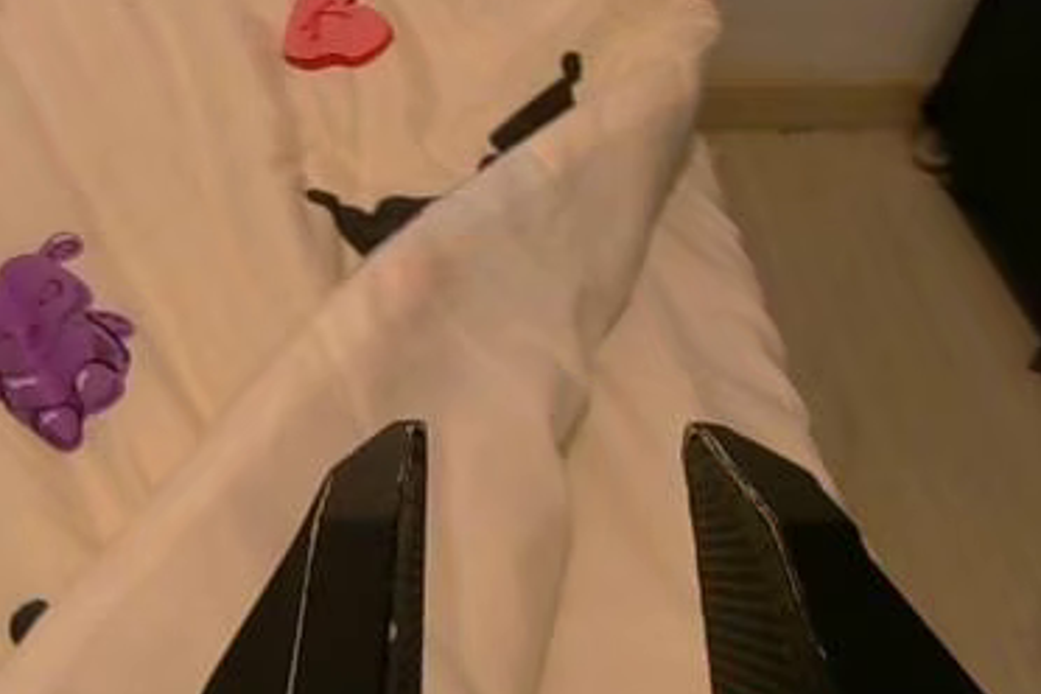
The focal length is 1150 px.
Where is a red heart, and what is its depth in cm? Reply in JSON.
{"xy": [331, 29], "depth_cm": 68.2}
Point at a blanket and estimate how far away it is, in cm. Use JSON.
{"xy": [107, 107], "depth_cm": 62.4}
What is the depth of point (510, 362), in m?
0.48
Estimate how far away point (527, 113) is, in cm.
62.4
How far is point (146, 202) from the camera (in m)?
0.58
